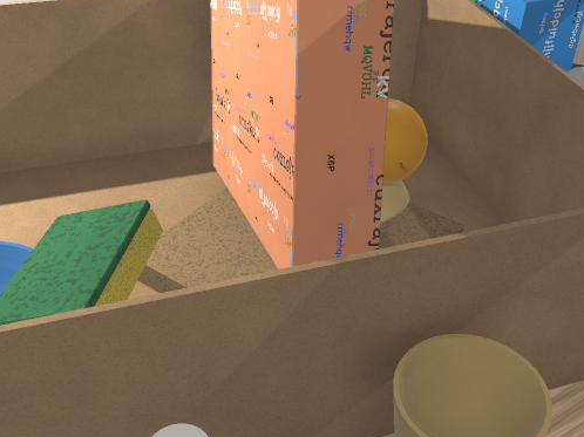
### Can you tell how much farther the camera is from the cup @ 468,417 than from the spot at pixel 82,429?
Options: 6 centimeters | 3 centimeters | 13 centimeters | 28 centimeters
6 centimeters

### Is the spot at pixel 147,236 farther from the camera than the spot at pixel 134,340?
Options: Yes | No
Yes

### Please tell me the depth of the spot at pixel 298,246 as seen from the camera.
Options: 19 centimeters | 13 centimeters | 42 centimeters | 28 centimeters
42 centimeters

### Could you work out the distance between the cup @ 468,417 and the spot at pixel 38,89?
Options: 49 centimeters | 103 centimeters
49 centimeters

